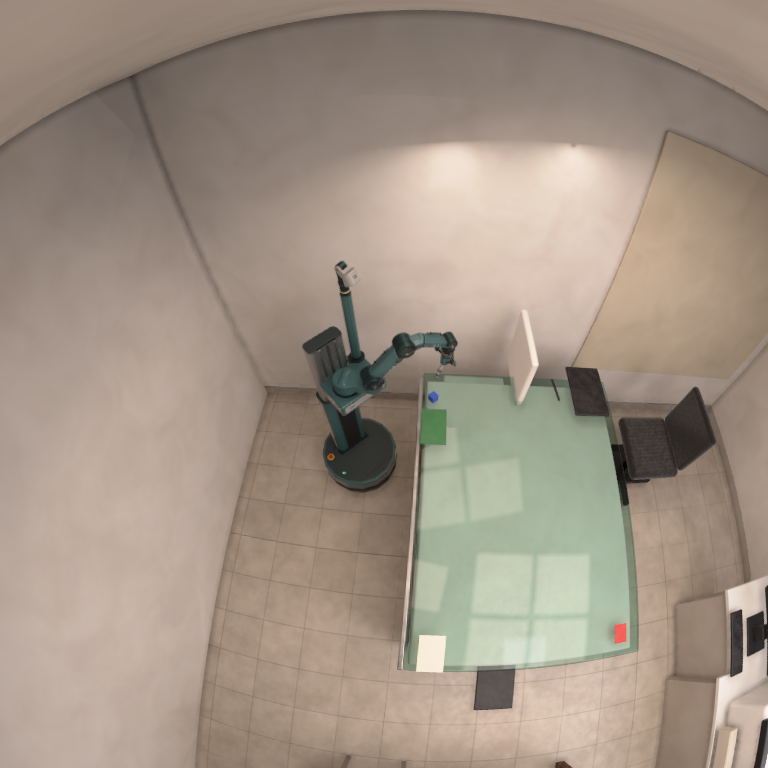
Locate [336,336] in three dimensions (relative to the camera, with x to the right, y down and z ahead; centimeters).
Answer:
(-22.9, -22.9, 175.1)

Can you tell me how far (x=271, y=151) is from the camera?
4.744 feet

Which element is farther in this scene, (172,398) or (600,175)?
(172,398)

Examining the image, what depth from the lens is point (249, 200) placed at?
167.5cm

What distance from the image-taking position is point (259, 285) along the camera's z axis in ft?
7.15

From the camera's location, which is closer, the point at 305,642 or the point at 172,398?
the point at 172,398

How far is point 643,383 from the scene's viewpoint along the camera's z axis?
256.7cm

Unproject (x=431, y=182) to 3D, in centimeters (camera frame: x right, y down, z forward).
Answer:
(22.3, -94.5, 154.1)

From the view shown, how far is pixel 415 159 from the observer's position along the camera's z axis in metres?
1.45

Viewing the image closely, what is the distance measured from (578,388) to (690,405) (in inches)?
34.79

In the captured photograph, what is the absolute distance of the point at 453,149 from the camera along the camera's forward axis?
1.39 meters

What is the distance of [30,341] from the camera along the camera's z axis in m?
0.89

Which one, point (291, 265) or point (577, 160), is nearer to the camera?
point (577, 160)

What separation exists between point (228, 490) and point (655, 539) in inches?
131.92

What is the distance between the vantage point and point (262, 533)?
2.48 meters

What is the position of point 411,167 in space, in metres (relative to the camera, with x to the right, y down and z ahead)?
(0.126, -0.994, 1.487)

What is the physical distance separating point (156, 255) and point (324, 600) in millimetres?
2360

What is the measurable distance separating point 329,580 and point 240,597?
68.0cm

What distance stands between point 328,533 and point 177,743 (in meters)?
1.99

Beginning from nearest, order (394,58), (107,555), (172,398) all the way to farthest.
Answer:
(394,58) → (107,555) → (172,398)

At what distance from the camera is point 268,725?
1632 mm

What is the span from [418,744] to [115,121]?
3829mm

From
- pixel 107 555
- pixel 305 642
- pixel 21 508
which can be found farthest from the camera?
pixel 305 642
